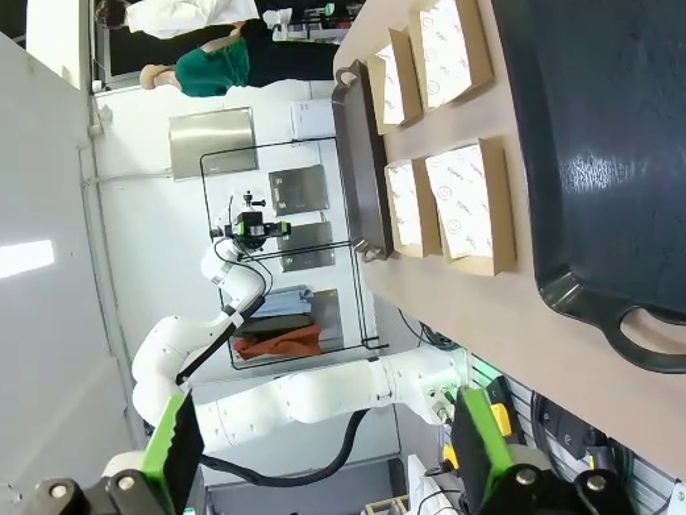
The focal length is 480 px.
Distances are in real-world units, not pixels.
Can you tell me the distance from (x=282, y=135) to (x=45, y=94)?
2.162 meters

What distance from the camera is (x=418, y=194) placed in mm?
660

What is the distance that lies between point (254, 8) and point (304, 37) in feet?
3.230

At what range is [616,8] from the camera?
10.32 inches

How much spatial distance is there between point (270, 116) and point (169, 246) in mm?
1550

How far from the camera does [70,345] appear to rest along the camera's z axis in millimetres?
3139

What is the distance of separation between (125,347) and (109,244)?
101.2 centimetres

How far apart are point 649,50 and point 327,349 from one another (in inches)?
170.31

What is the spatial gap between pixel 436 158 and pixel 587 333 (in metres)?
0.287

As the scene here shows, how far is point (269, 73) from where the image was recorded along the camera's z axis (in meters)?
2.796

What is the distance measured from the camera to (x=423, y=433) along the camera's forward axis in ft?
12.121

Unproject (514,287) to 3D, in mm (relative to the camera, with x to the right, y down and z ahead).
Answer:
(182, 32, 486)

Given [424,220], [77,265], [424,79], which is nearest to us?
[424,79]

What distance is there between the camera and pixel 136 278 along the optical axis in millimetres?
4250

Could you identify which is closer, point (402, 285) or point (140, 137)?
point (402, 285)

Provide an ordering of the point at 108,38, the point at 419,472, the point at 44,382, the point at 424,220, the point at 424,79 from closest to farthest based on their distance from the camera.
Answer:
1. the point at 424,79
2. the point at 424,220
3. the point at 419,472
4. the point at 44,382
5. the point at 108,38

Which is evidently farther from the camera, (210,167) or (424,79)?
(210,167)

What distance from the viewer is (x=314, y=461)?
168.05 inches

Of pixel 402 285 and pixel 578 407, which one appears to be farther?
pixel 402 285

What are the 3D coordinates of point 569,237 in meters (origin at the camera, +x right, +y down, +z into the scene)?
(0.192, -0.017, 0.375)

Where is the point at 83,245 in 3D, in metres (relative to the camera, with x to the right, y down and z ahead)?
(-2.243, -0.112, 3.725)

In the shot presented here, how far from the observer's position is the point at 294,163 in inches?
171.29

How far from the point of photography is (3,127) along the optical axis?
2457mm
